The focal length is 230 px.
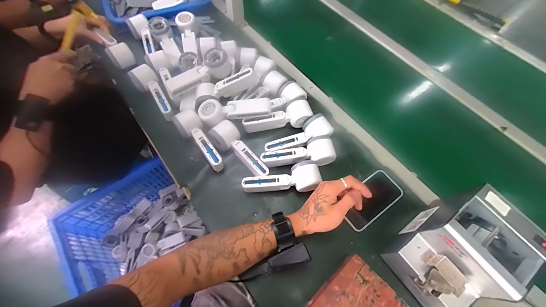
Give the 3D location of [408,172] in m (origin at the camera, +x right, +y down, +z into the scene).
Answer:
(0.312, 0.043, 0.533)

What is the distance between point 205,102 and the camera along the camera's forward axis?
1.745 ft

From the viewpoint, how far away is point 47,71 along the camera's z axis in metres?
0.45

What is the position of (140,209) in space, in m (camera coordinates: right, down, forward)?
(-0.543, 0.229, 0.945)

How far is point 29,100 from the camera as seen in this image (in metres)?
0.44

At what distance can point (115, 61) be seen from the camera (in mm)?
583

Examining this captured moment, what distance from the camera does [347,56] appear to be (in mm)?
782

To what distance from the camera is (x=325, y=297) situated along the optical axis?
391 mm

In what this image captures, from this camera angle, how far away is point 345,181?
42.2 centimetres

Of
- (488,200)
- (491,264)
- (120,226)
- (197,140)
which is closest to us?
(491,264)

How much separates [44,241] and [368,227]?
1.32m

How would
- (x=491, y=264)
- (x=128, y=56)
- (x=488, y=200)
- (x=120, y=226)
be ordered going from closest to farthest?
(x=491, y=264)
(x=488, y=200)
(x=128, y=56)
(x=120, y=226)

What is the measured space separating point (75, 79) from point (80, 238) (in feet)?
1.95

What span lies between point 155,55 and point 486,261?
0.78 metres

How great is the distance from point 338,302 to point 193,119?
0.46 meters

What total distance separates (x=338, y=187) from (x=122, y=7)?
0.79m

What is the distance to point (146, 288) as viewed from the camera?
0.32m

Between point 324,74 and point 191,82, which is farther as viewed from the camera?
point 324,74

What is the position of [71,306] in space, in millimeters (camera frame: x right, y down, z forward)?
(-228, 174, 262)

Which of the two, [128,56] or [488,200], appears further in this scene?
[128,56]

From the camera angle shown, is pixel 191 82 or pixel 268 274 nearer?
pixel 268 274

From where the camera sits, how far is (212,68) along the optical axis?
0.56m

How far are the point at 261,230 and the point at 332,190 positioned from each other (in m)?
0.15
